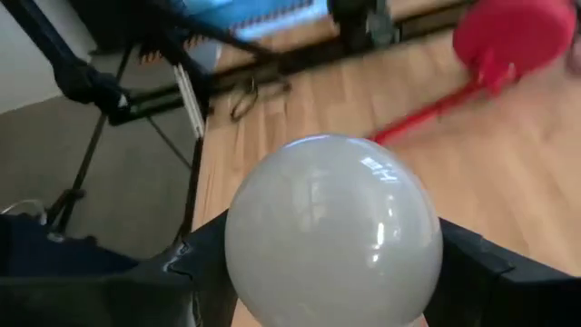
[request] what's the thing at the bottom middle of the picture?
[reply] It's a smooth, shiny, rounded object in a pale grey-white, though I can't tell exactly what it is.
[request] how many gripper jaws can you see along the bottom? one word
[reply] Two
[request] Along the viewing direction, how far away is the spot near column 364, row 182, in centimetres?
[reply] 7.0
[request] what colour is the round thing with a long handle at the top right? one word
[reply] Red
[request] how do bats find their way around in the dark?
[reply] Most bats use echolocation, making high-pitched calls and listening for the echoes.
